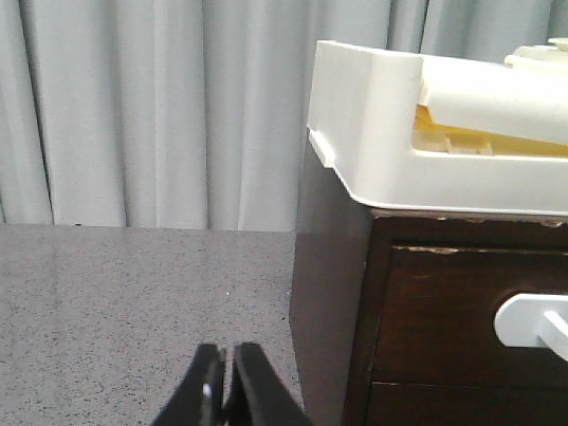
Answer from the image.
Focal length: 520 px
If you stood in front of the camera looking at it, would the white handle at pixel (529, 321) be on your right?
No

To slide the white handle away from the centre of the photo, which side of it should I push, left or right?
Left

